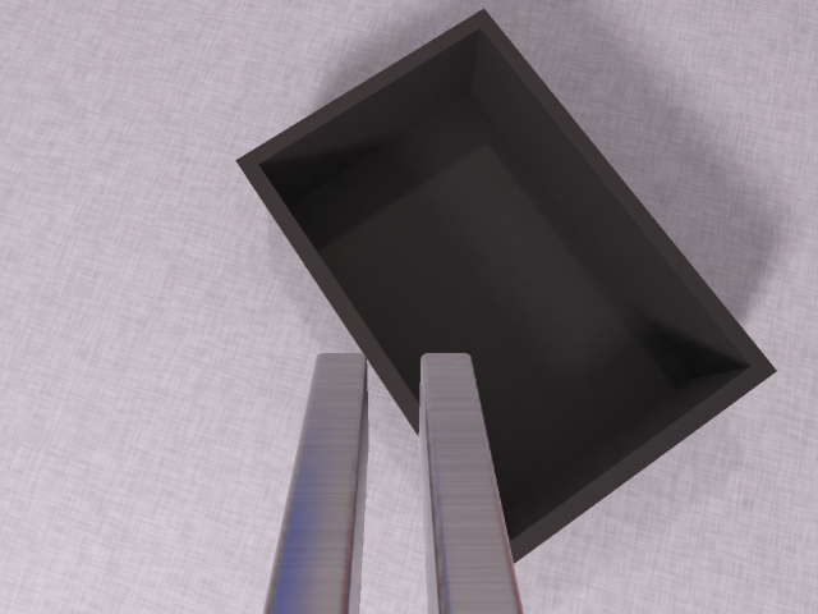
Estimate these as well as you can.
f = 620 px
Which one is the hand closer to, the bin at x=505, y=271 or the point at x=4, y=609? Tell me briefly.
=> The bin — that one's closer.
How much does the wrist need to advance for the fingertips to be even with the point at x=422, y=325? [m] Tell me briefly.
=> I'd say 0.187 m.
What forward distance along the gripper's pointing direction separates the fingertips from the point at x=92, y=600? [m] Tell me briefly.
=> The point at x=92, y=600 is 0.106 m ahead.
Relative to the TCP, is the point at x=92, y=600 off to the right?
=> No.
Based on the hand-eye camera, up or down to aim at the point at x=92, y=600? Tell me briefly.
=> Direction: down.
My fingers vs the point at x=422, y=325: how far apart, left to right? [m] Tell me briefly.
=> 0.014 m right or so.
